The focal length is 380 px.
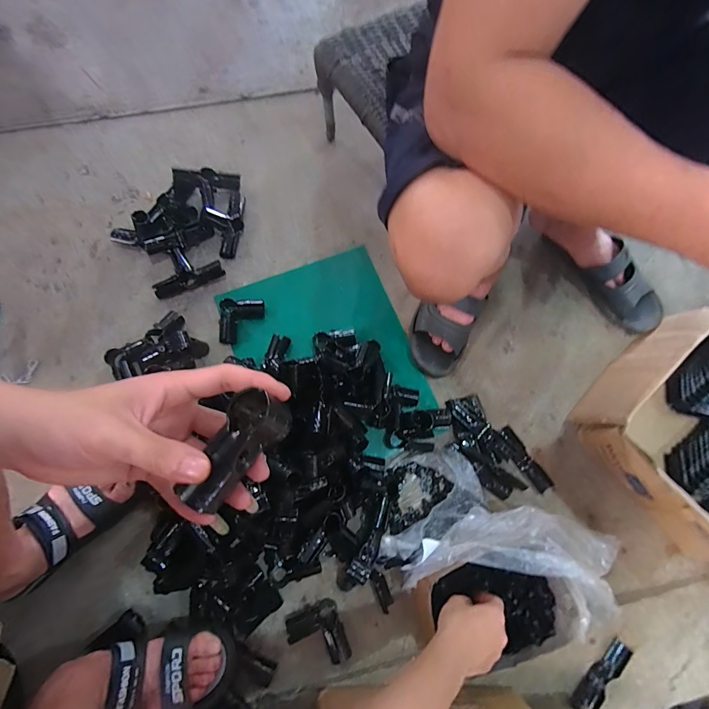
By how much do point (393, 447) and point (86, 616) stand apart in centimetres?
55.1

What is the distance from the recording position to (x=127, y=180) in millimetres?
815

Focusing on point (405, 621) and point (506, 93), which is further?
point (405, 621)

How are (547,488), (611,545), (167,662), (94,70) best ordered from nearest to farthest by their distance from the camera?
(167,662)
(611,545)
(547,488)
(94,70)

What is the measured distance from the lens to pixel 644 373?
0.656 m

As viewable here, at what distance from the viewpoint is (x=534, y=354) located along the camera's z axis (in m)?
0.752

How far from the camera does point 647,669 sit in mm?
622

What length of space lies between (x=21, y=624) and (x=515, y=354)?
942mm

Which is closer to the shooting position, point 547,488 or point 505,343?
point 547,488

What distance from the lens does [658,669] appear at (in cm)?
62.2

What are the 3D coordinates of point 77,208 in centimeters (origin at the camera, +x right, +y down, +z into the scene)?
(-56.0, -29.5, 77.7)

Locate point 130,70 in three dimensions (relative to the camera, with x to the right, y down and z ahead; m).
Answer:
(-0.505, -0.640, 0.866)

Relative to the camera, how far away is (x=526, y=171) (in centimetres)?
31.6

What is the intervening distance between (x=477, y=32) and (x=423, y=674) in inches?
23.72

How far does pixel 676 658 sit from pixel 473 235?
31.00 inches

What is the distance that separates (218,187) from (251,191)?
6.5 cm

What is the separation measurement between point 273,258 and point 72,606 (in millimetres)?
673

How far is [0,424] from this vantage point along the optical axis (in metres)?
0.232

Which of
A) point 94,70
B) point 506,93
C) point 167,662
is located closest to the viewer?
point 506,93

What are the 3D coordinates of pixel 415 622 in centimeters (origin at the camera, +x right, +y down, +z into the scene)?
(9.8, 43.1, 61.7)

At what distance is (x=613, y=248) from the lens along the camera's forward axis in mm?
760

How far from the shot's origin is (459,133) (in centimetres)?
33.3

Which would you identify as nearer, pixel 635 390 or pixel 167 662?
pixel 167 662
